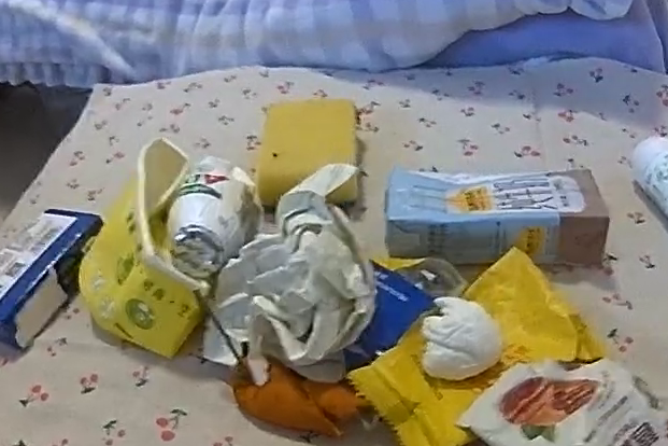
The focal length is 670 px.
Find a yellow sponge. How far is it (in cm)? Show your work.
Location: (308, 140)
Endpoints: (252, 158), (361, 151)
Apparent size = sqrt((361 - 252)^2 + (158 - 151)^2) = 109 px
Real size ≈ 6.6 cm
Distance from the camera = focal length * real size / apparent size = 670 * 6.6 / 109 = 40.6 cm
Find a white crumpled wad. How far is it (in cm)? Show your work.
Location: (460, 340)
Endpoints: (462, 297), (462, 380)
Apparent size = 380 - 297 = 83 px
Real size ≈ 3.7 cm
Distance from the camera = focal length * real size / apparent size = 670 * 3.7 / 83 = 29.9 cm
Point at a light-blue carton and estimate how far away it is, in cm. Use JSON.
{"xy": [491, 217], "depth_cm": 33.5}
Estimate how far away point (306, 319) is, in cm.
28.3
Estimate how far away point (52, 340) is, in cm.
33.6
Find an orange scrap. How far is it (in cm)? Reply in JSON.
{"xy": [293, 399], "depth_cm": 28.6}
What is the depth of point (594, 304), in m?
0.339
